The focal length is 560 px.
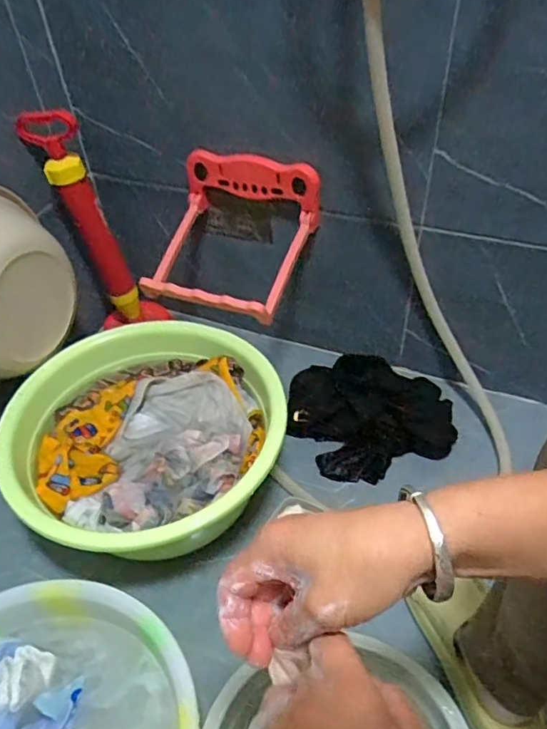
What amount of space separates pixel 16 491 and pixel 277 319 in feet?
1.90

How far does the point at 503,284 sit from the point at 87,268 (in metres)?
0.73

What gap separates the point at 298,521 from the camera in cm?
29.5

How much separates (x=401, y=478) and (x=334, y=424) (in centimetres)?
14.3

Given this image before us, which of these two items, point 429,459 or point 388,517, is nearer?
point 388,517

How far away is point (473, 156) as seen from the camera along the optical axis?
2.550 feet

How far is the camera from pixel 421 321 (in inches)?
38.81

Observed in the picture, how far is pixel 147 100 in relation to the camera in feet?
3.18

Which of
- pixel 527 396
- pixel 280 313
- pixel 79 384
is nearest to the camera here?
pixel 79 384

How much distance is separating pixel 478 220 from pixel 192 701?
28.87 inches

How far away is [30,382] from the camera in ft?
2.74

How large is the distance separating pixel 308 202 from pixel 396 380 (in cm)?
31.6

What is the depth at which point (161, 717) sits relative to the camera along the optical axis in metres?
0.58

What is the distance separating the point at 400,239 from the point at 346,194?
0.355 ft

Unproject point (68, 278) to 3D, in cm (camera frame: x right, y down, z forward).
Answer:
(-30.4, -12.3, 84.8)

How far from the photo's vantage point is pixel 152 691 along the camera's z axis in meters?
0.60

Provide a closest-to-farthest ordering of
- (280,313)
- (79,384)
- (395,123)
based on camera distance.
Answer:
(395,123) → (79,384) → (280,313)

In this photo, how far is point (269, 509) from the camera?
2.750 ft

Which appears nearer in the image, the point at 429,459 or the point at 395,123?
the point at 395,123

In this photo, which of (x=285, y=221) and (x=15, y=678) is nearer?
(x=15, y=678)

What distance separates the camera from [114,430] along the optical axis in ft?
2.69

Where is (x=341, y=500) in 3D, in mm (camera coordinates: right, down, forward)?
(105, 213, 845)

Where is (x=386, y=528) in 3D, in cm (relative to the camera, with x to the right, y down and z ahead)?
(5.7, 8.3, 27.4)
